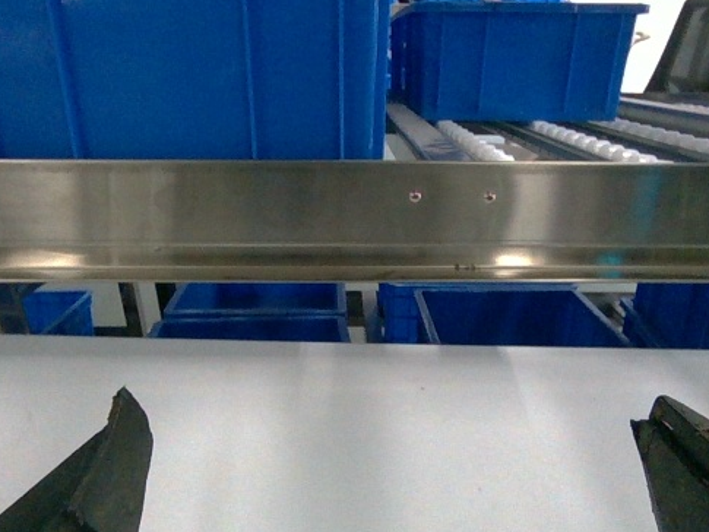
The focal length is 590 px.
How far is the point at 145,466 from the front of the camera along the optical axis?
0.319 ft

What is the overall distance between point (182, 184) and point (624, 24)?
76.8cm

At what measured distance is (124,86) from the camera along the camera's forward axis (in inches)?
17.39

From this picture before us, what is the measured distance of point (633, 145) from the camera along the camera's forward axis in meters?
0.883

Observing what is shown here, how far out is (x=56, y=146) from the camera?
45.7cm

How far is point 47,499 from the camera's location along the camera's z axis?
7.8 cm

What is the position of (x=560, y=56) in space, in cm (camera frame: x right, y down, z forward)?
(31.6, -32.2, 92.4)

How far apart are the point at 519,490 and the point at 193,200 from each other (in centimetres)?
32.3

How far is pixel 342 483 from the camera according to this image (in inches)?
16.30

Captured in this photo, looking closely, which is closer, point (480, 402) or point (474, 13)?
point (480, 402)

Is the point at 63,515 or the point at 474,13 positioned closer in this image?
the point at 63,515

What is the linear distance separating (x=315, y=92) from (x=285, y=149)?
0.159 feet

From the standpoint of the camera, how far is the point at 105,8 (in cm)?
42.0

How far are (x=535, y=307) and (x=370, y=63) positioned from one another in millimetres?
920

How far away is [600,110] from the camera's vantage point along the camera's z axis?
3.148 feet

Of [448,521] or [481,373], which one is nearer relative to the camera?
[448,521]

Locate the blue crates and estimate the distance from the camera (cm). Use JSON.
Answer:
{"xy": [158, 54], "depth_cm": 43.3}

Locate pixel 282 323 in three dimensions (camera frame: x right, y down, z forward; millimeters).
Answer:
(-133, 109, 1100)
